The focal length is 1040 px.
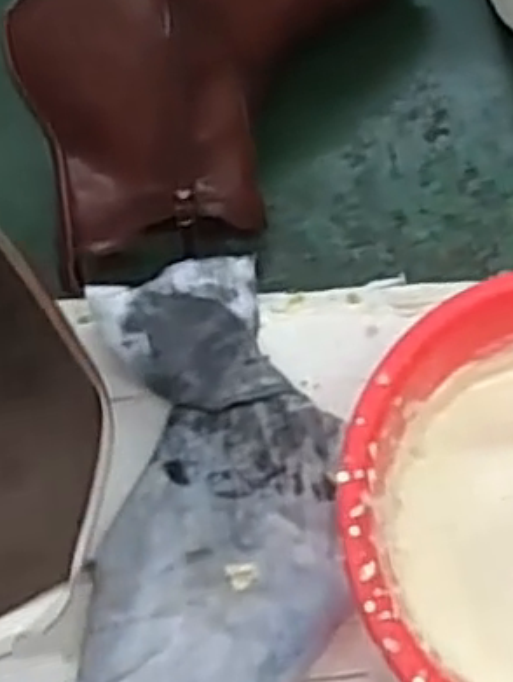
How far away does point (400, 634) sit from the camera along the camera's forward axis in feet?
1.285

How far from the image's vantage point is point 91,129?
52.0 cm

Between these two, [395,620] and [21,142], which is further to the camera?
[21,142]

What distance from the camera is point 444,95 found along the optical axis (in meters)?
0.596

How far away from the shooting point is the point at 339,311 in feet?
1.689

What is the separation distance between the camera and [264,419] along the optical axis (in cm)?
47.2

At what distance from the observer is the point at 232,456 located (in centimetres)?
47.2

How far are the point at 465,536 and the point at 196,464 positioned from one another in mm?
121

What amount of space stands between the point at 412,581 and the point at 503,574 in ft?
0.128

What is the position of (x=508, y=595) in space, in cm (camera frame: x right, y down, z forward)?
(10.7, 10.7, 44.9)

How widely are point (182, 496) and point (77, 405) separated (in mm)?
109

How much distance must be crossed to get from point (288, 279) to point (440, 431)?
0.139 meters

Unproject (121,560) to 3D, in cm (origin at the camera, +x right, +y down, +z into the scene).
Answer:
(-5.7, 9.4, 47.4)

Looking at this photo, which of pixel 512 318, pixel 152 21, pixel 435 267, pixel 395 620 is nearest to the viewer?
pixel 395 620

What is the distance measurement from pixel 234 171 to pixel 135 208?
55 mm

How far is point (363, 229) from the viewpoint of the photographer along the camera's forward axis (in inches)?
22.38

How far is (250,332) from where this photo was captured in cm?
50.5

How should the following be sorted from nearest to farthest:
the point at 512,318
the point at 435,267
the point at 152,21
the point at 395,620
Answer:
the point at 395,620
the point at 512,318
the point at 152,21
the point at 435,267

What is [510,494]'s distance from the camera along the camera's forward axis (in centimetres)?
45.7

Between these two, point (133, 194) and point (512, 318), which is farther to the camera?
point (133, 194)

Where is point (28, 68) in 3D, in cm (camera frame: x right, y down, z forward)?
(-11.2, -13.5, 51.8)

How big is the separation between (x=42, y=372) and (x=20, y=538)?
0.057 metres
